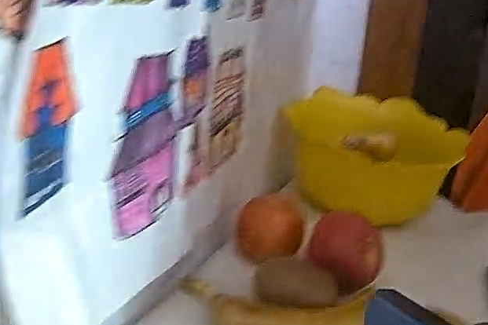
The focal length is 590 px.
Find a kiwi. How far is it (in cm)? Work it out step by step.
Position in the image: (281, 279)
Edges: (253, 279), (337, 284)
Apparent size = sqrt((337 - 253)^2 + (284 - 279)^2) = 84 px
Actual size: about 6.5 cm
Distance from the camera = focal length * actual size / apparent size = 590 * 6.5 / 84 = 45.7 cm
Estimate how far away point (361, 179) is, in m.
0.587
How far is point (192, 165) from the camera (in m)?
0.441
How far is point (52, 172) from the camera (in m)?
0.285
